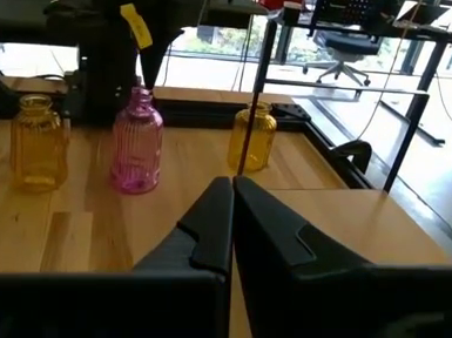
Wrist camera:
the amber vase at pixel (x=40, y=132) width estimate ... 6.2 centimetres.
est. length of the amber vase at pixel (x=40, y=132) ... 11.5 centimetres.
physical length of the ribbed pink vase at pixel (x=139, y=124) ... 13.5 centimetres.
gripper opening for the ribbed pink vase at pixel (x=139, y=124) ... 5.8 centimetres.
